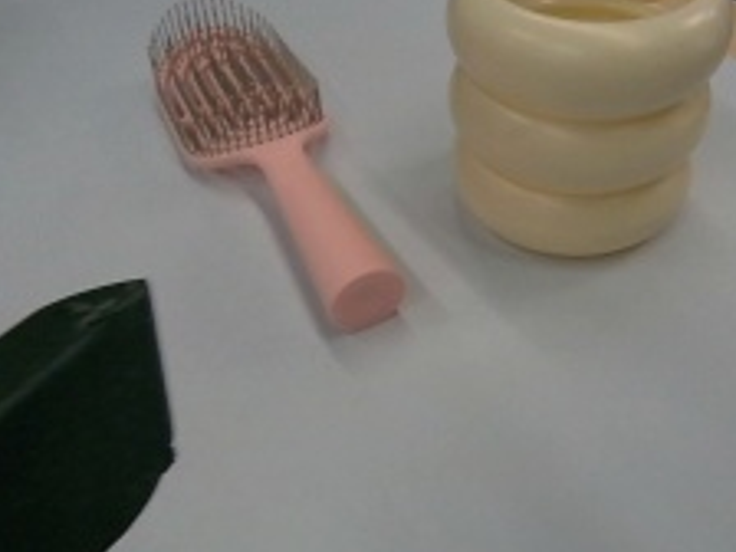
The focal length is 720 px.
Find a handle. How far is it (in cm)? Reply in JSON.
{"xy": [356, 277], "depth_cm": 25.1}
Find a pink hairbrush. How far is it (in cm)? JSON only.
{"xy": [234, 87], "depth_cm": 35.2}
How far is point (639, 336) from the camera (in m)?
0.271
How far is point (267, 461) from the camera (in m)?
0.237
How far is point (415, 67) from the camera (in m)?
0.401
